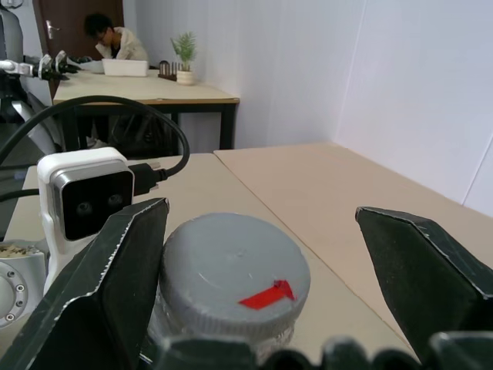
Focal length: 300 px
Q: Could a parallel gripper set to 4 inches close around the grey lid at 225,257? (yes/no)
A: yes
